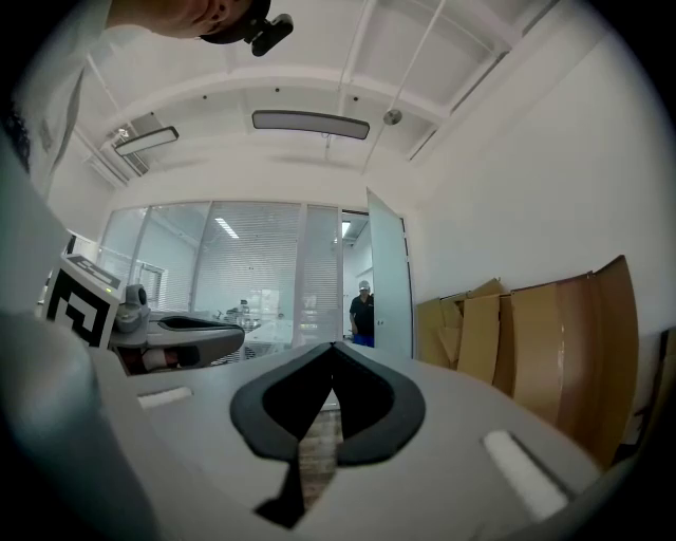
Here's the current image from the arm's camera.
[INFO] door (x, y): (390, 280)
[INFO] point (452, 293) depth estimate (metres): 1.34
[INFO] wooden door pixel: Not in view
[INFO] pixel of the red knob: No red knob visible
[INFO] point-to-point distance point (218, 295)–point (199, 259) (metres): 0.44
